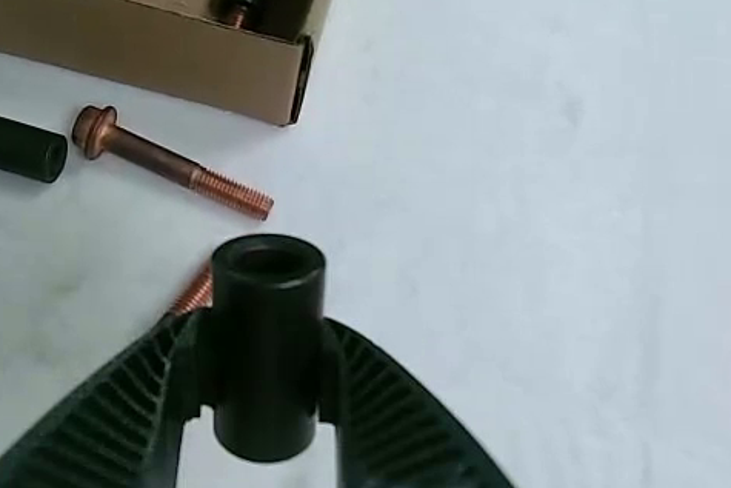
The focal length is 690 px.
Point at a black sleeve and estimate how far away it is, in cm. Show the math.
Location: (273, 404)
Endpoints: (264, 462), (271, 235)
Size in the image = sqrt((271 - 264)^2 + (462 - 235)^2) = 227 px
True size: about 4.4 cm
Distance = focal length * true size / size in the image = 690 * 4.4 / 227 = 13.4 cm
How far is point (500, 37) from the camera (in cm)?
28.9
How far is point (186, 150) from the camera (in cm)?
26.0
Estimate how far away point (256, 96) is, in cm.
25.2
